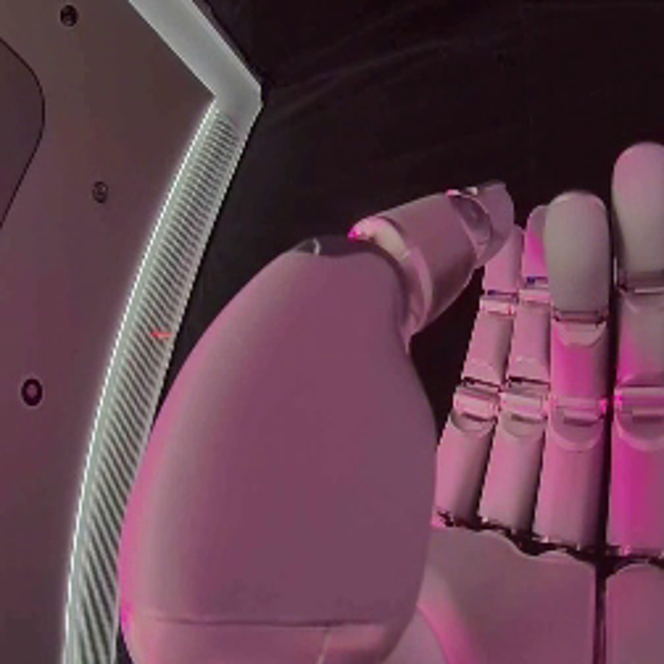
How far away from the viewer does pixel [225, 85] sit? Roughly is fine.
1.7 m
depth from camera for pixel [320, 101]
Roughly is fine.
1.5 m
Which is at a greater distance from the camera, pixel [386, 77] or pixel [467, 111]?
Pixel [386, 77]
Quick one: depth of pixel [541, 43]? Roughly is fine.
0.8 m
